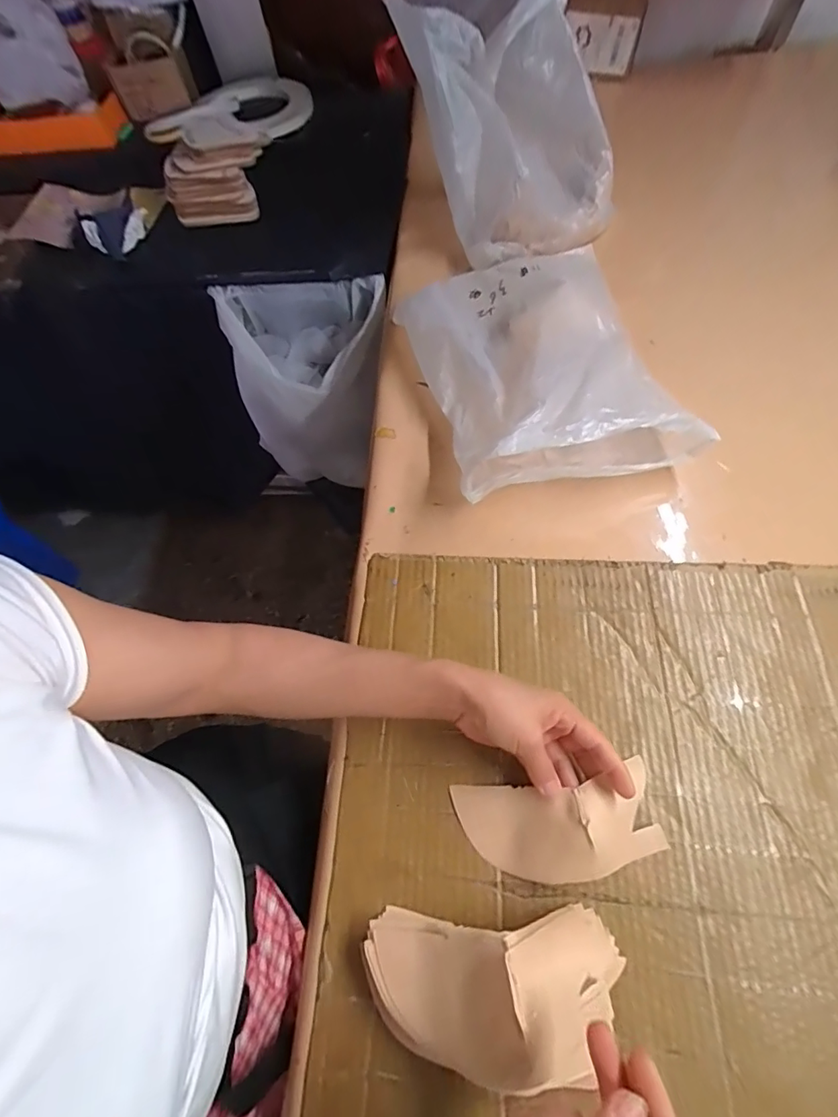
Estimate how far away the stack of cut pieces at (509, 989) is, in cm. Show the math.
Opposite edges: (364, 966), (625, 966)
Physical size ~ 17.5 cm
Size in the image = 625 - 364 = 261 px
Focal length ~ 490 px
Distance = focal length * physical size / size in the image = 490 * 17.5 / 261 = 32.9 cm
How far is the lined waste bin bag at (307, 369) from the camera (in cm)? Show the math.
Opposite edges: (302, 283), (302, 483)
Physical size ~ 36.4 cm
Size in the image = 483 - 283 = 200 px
Distance = focal length * physical size / size in the image = 490 * 36.4 / 200 = 89.2 cm
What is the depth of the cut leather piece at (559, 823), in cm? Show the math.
Opposite edges: (455, 814), (646, 784)
Physical size ~ 15.3 cm
Size in the image = sqrt((646 - 455)**2 + (814 - 784)**2) = 193 px
Distance = focal length * physical size / size in the image = 490 * 15.3 / 193 = 38.8 cm
